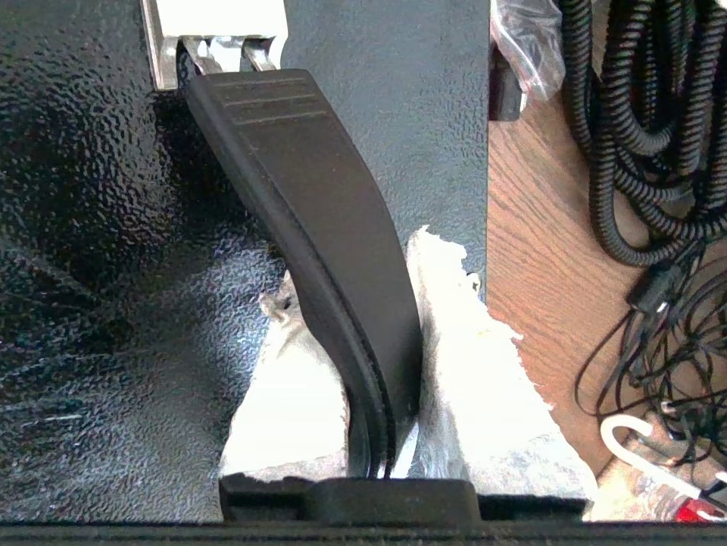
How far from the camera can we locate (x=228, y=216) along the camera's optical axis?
25.0 centimetres

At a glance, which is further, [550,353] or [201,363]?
[550,353]

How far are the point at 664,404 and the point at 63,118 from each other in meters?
0.76

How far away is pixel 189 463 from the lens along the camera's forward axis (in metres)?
0.28

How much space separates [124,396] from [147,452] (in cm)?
3.7

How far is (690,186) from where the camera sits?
1.755ft

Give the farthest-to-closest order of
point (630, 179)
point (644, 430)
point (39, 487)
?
point (644, 430) → point (630, 179) → point (39, 487)

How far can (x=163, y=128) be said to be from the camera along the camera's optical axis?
22.0cm

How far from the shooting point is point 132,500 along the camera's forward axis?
26.4cm

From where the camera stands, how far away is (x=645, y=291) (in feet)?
1.96

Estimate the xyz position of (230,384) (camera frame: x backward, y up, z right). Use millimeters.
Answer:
(-276, -64, -77)

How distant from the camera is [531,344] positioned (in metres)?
0.58

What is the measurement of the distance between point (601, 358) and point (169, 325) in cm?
55.9

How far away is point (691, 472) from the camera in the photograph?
691 mm

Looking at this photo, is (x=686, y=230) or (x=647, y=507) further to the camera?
(x=647, y=507)

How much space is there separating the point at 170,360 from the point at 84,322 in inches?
1.86

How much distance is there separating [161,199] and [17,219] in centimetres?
6.1

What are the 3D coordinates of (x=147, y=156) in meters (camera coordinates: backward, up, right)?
(-0.221, 0.054, -0.101)

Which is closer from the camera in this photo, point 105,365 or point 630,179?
point 105,365

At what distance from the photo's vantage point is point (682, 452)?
714 millimetres

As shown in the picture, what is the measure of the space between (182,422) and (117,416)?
0.115 feet

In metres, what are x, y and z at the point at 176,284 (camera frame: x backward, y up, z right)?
(-0.244, -0.006, -0.096)

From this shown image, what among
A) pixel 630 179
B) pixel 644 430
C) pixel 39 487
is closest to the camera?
pixel 39 487
